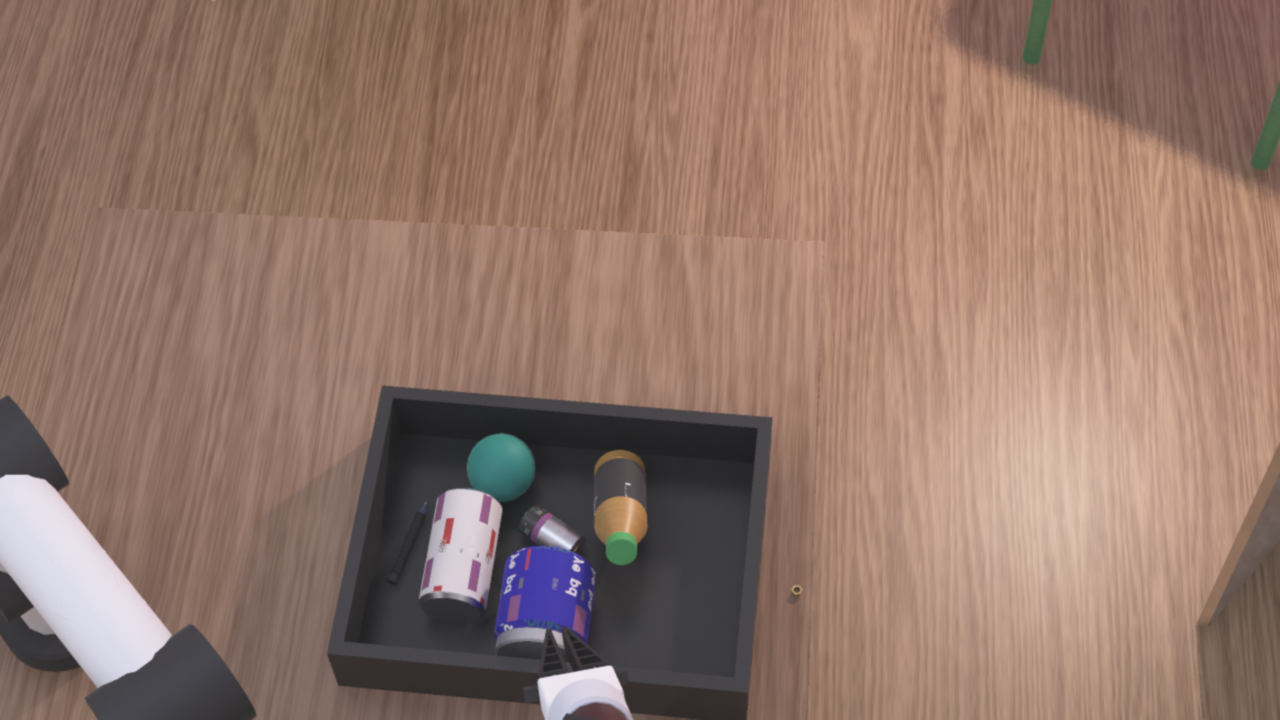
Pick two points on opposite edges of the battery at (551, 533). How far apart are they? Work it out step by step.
Actual size ≈ 6.7 cm
Opposite edges: (524, 516), (579, 552)
Size in the image = √((579 - 524)² + (552 - 516)²) = 66 px
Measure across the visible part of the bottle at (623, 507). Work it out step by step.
Actual size ≈ 5.1 cm
Opposite edges: (594, 507), (646, 507)
Size in the image = 646 - 594 = 52 px
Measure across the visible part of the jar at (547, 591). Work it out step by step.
Actual size ≈ 10.7 cm
Opposite edges: (538, 658), (553, 547)
Size in the image = √((553 - 538)² + (658 - 547)²) = 112 px
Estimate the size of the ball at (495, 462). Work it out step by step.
Actual size ≈ 6.8 cm
Opposite edges: (472, 450), (531, 482)
Size in the image = √((531 - 472)² + (482 - 450)²) = 67 px
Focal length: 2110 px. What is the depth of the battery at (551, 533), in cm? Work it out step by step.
Depth = focal length · actual size / size in the image = 2110 · 6.7 / 66 = 214.2 cm
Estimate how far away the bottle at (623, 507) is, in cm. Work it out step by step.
Depth = focal length · actual size / size in the image = 2110 · 5.1 / 52 = 206.9 cm
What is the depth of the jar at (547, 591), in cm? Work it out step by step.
Depth = focal length · actual size / size in the image = 2110 · 10.7 / 112 = 201.6 cm
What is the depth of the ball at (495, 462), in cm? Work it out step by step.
Depth = focal length · actual size / size in the image = 2110 · 6.8 / 67 = 214.1 cm
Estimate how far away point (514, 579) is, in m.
2.03
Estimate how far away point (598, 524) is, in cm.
206.1
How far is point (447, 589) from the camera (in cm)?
204.2
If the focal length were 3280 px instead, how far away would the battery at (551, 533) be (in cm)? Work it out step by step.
Depth = focal length · actual size / size in the image = 3280 · 6.7 / 66 = 333.0 cm
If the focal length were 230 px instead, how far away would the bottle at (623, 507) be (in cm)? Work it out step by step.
Depth = focal length · actual size / size in the image = 230 · 5.1 / 52 = 22.6 cm
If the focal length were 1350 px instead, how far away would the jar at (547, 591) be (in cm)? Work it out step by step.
Depth = focal length · actual size / size in the image = 1350 · 10.7 / 112 = 129.0 cm
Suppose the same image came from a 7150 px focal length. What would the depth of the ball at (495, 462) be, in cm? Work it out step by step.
Depth = focal length · actual size / size in the image = 7150 · 6.8 / 67 = 725.7 cm
